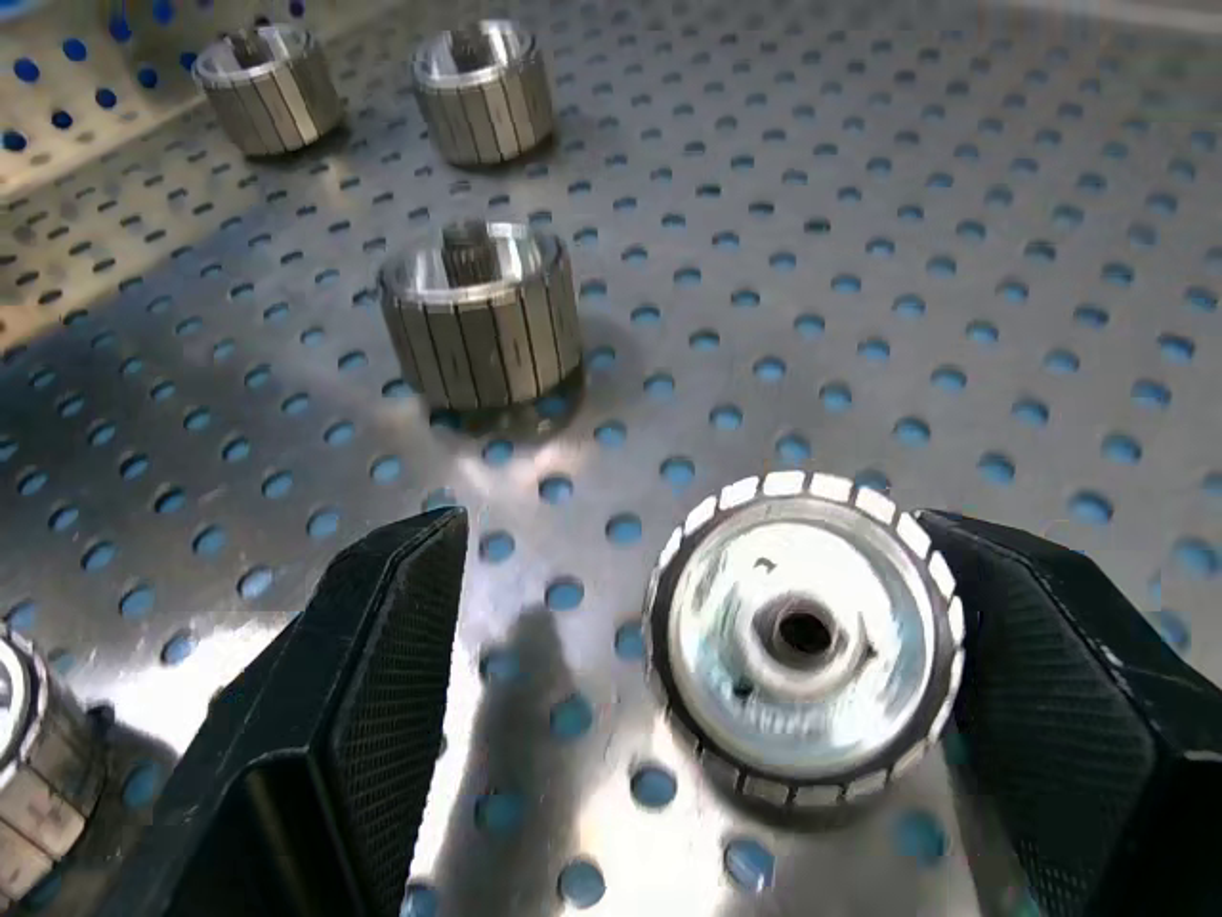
Q: I need the ribbed silver metal roller seen at (264, 77) at the ribbed silver-grey metal roller seen at (478, 304). Do I move it left or right in the picture?
[A] right [B] left
A: A
Q: Is the ribbed silver-grey metal roller seen at (478, 304) at a larger or smaller distance from the camera than the ribbed silver metal roller seen at (264, 77)? Select farther or closer.
[A] farther [B] closer
A: B
Q: Does the width of the ribbed silver-grey metal roller seen at (478, 304) exceed 7.5 centimeters?
[A] Yes [B] No
A: B
Q: In this photo, which way must the ribbed silver-grey metal roller seen at (478, 304) travel vertically to reach the ribbed silver metal roller seen at (264, 77): up or down?
[A] up [B] down
A: A
